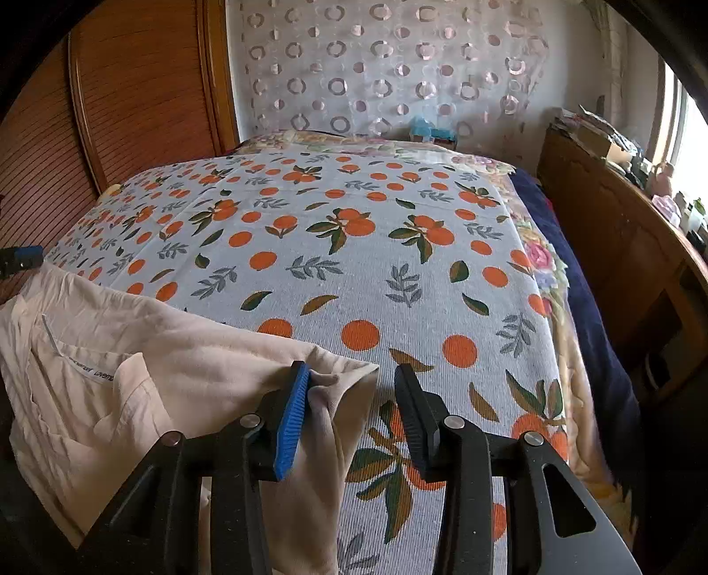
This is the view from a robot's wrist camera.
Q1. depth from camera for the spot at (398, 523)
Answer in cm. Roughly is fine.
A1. 9

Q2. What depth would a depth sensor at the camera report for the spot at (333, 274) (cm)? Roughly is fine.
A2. 19

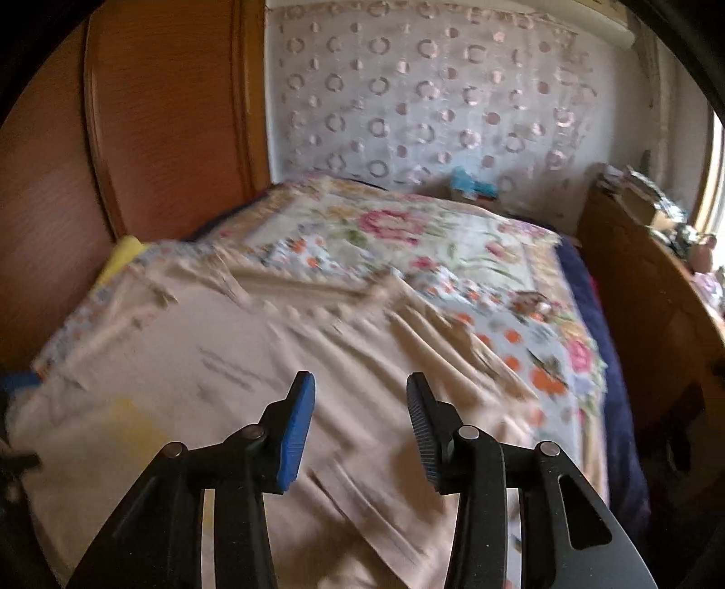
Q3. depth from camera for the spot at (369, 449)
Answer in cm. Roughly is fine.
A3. 18

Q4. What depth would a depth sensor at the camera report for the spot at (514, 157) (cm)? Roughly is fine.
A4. 148

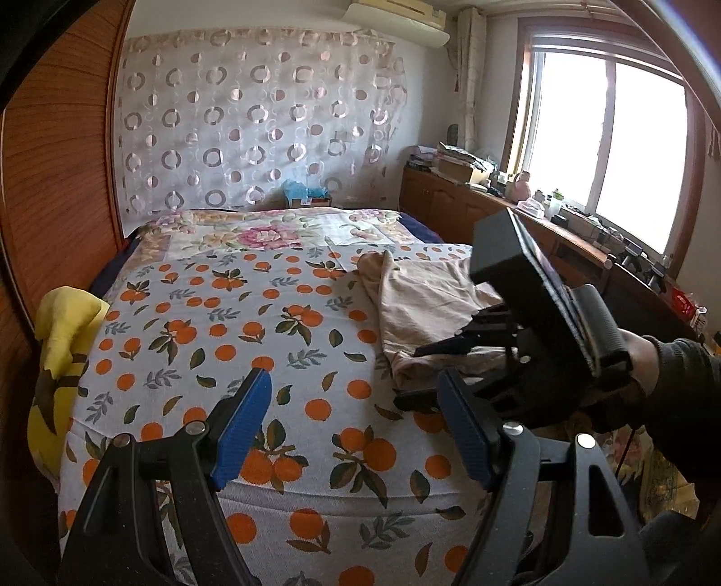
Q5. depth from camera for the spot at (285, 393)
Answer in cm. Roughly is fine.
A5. 21

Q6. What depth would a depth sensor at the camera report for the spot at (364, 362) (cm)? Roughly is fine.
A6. 25

